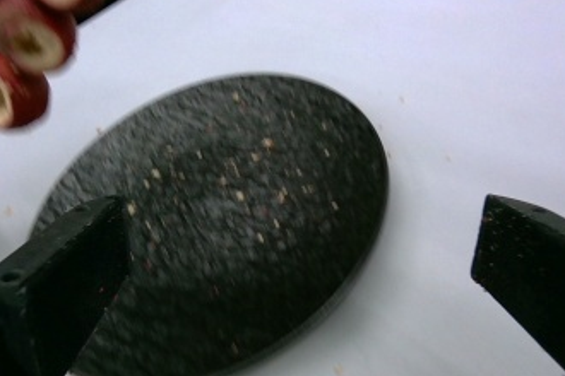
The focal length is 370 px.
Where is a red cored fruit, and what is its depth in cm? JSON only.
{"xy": [5, 94], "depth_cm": 14.3}
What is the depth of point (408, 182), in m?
0.20
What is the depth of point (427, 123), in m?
0.22
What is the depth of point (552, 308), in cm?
7.1
